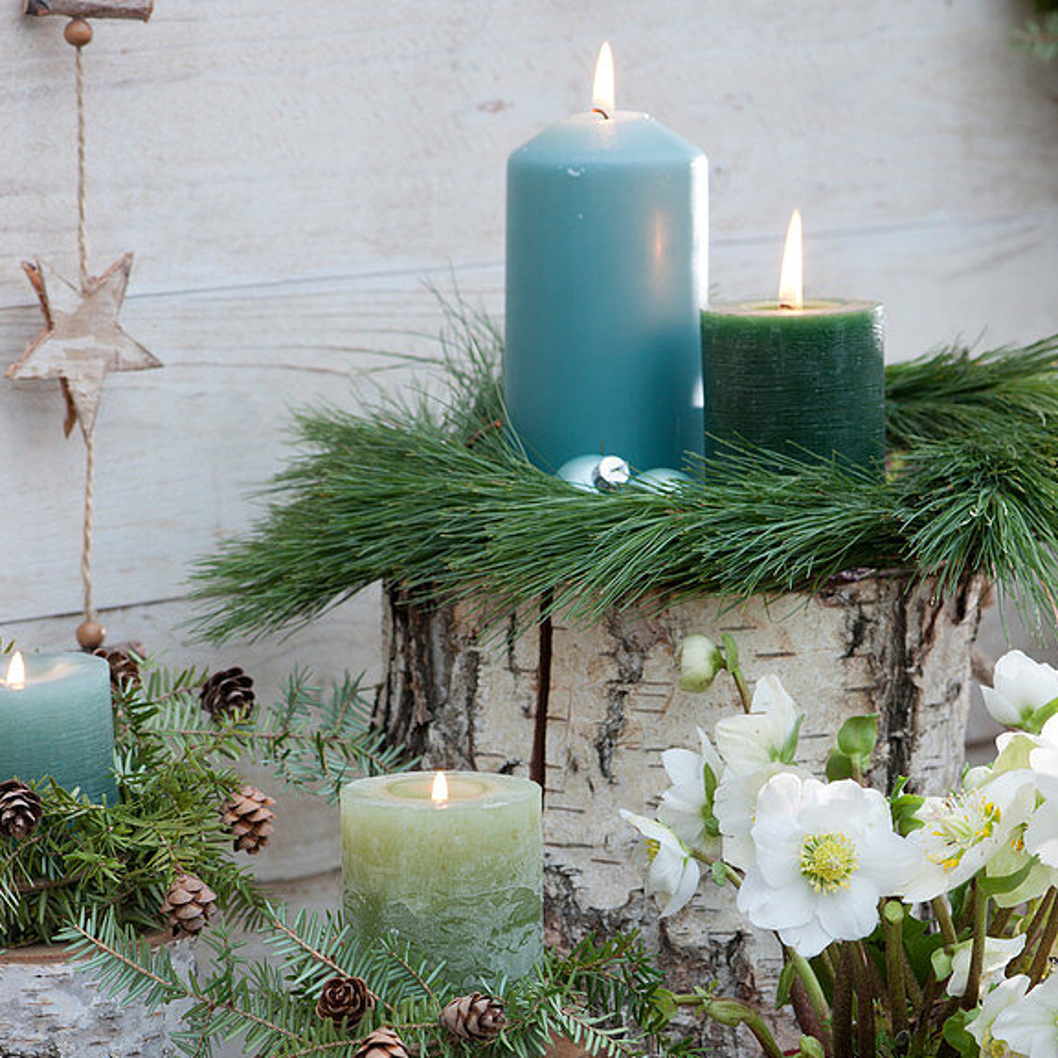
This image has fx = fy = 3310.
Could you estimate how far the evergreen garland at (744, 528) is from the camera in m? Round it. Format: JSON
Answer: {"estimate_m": 1.2}
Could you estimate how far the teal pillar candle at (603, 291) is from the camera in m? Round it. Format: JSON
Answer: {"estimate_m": 1.3}
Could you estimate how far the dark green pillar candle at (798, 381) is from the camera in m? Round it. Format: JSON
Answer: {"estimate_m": 1.3}
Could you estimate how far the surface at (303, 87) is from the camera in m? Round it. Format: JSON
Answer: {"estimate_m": 1.4}
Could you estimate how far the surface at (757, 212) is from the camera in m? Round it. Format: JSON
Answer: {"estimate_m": 1.6}
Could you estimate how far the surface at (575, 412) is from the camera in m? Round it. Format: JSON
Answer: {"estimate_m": 1.3}
